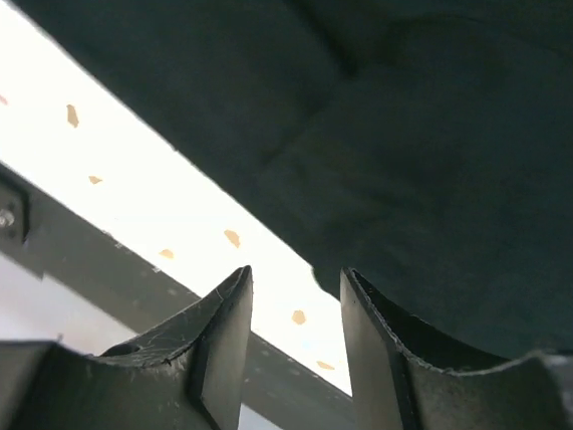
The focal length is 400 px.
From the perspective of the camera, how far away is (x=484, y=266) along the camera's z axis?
0.639 ft

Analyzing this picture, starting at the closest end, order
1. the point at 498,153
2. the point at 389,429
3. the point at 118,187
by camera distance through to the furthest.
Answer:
1. the point at 389,429
2. the point at 498,153
3. the point at 118,187

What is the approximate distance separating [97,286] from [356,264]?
10.00 inches

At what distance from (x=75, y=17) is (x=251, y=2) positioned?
0.10 metres

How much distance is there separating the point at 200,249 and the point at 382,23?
190mm

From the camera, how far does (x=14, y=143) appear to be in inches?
11.43

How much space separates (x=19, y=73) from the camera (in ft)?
0.81

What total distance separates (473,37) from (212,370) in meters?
0.14

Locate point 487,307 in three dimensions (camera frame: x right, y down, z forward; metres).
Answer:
(0.109, 0.050, 0.208)

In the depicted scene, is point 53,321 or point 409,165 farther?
point 53,321

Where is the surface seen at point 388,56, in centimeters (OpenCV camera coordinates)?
(4.1, -6.3, 15.7)

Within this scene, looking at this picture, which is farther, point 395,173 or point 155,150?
point 155,150

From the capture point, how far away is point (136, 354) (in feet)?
0.22

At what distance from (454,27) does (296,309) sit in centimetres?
20.2

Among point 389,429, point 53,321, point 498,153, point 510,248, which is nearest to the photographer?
point 389,429

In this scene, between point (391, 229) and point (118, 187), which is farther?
point (118, 187)

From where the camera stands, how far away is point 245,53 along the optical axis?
0.592ft

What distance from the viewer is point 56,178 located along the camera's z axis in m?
0.30

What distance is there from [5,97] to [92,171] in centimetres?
7.0

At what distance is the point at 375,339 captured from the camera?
8.0cm

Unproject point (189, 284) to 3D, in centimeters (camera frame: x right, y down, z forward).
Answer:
(-7.7, 5.5, 31.4)

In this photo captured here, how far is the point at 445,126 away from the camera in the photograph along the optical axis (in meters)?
0.16

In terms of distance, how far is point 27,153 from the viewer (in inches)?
11.46
